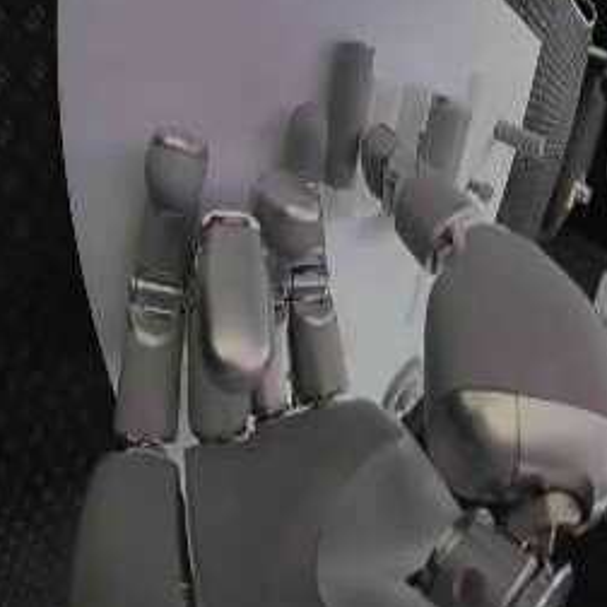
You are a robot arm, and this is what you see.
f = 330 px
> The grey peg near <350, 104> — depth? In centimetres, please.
11.6
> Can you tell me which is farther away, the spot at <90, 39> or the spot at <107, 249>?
spot at <107, 249>
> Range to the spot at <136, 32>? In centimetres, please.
7.3
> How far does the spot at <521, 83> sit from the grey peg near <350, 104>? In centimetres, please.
24.7
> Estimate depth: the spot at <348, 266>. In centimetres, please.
18.2
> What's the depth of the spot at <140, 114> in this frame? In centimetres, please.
8.5
